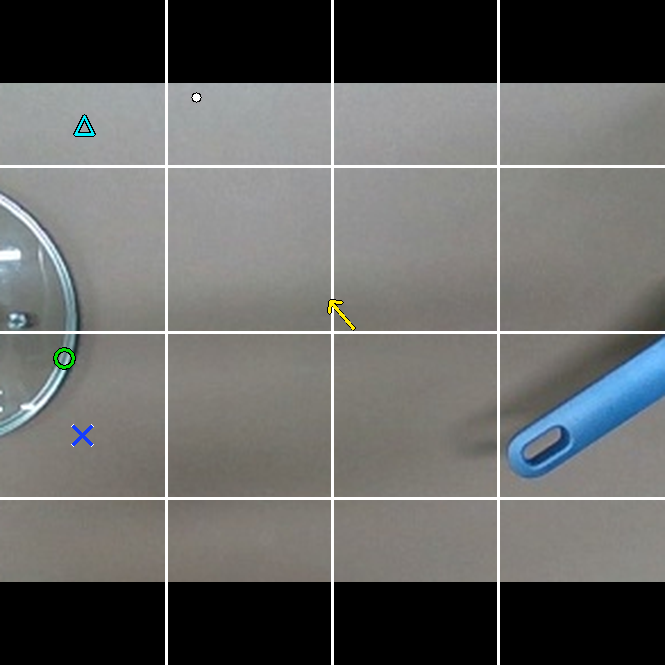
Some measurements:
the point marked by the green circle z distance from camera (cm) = 54.2
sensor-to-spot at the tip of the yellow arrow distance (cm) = 55.3
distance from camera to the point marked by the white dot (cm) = 51.8
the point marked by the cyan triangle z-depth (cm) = 51.6
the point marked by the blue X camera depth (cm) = 55.9
